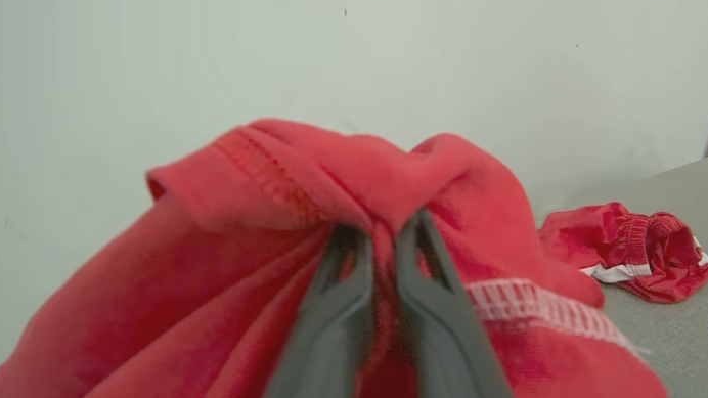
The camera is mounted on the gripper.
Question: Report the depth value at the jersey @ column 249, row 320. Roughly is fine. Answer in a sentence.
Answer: Looking through the camera, the jersey @ column 249, row 320 is about 4 inches away.

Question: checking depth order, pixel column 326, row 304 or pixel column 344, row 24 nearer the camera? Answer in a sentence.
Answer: Of pixel column 326, row 304 and pixel column 344, row 24, the lower depth value goes to pixel column 326, row 304.

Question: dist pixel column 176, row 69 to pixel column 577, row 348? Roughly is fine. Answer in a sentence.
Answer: From pixel column 176, row 69 to pixel column 577, row 348 it is 22 inches.

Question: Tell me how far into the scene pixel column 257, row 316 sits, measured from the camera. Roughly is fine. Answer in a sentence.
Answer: Relative to the camera, pixel column 257, row 316 sits at a depth of 4 inches.

